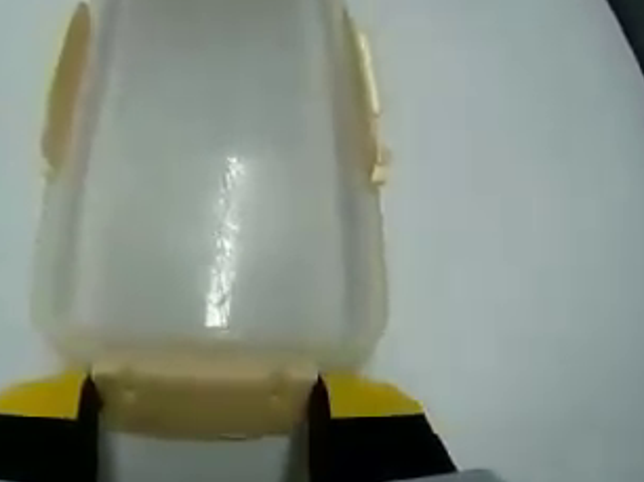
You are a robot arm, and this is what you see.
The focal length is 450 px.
Question: I'd like the distance from the camera to the surface at x=240, y=443. Tell me briefly.
Answer: The depth of the surface at x=240, y=443 is 11.9 cm.

Question: I'd like the distance from the camera to the surface at x=440, y=13. Tell me briefly.
Answer: The depth of the surface at x=440, y=13 is 19.0 cm.

Question: I'd like the distance from the camera to the surface at x=7, y=179. Tell me briefly.
Answer: The depth of the surface at x=7, y=179 is 12.9 cm.

